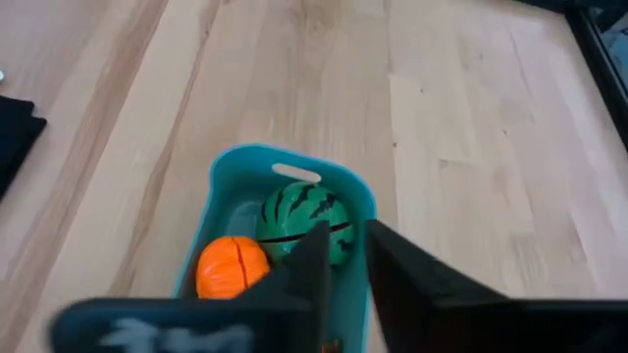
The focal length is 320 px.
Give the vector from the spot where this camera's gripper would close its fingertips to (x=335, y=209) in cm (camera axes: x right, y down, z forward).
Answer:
(0.1, 0.0, 8.3)

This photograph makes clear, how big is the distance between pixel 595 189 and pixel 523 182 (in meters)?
0.091

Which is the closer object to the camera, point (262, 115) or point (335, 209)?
point (335, 209)

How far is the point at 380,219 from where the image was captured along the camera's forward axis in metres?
0.262

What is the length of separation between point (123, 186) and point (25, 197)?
58 mm

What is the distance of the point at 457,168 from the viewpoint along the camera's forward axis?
0.305 metres

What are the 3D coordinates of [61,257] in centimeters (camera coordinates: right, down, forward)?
(-16.1, 5.0, 19.9)

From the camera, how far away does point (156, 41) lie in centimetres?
28.8

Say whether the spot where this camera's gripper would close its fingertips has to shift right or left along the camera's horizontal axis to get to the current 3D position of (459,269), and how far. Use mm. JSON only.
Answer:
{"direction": "right", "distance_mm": 108}

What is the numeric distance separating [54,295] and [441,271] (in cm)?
22.7

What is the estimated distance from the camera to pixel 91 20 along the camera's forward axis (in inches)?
11.10

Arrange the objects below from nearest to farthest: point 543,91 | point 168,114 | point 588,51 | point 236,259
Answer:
point 236,259
point 168,114
point 543,91
point 588,51

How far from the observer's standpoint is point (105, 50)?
0.272 meters

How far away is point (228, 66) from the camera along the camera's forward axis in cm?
29.5

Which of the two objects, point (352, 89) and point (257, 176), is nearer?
point (257, 176)

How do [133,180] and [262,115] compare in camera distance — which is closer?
[133,180]

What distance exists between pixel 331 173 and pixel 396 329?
0.137 meters

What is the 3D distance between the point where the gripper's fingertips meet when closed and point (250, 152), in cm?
11.0

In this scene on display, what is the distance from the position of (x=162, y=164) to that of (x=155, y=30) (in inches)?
5.56

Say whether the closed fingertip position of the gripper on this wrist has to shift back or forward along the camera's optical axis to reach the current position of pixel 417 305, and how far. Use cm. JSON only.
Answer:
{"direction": "back", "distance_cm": 4.8}

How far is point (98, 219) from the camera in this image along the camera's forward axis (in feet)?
0.701

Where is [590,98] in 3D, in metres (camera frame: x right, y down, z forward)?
(0.352, -0.102, 0.404)

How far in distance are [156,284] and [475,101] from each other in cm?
35.3

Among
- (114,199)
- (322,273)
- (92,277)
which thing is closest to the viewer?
(322,273)

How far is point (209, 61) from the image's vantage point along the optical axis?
293 millimetres

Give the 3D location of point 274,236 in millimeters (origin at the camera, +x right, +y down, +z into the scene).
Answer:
(-24, 34, 186)

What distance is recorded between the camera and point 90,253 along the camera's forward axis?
0.204 metres
